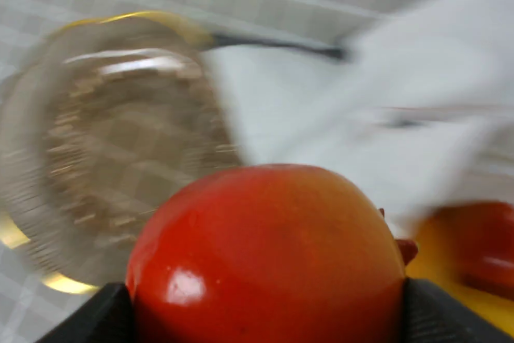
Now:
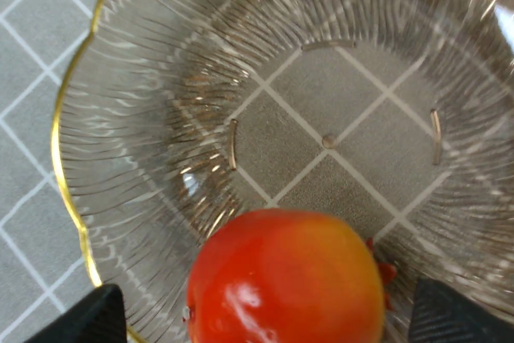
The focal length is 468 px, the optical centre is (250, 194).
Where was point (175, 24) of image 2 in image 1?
[37, 127]
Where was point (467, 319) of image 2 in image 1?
on the gripper
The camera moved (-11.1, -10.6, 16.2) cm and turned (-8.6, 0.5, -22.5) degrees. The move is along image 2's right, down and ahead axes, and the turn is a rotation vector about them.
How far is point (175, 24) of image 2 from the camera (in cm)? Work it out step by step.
Match in image 1: (37, 127)
Lens distortion: small
With the camera's turn undone = (37, 127) rotated by (8.6, -0.5, 22.5) degrees = (80, -28)
Shift in x = 80 - 175 = -95 px
Pixels from centre = 80 - 250 = -170 px
Depth = (focal length * move right - pixels from centre * move ahead) / shift = (468 * (-11.1) - (-170) * 16.2) / (-95) = (-5194.8 - (-2754)) / (-95) = -2440.8 / (-95) = 25.7 cm
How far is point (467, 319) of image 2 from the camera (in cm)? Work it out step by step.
Match in image 1: it moves with the camera, so can't triangulate
Estimated depth: about 9.2 cm
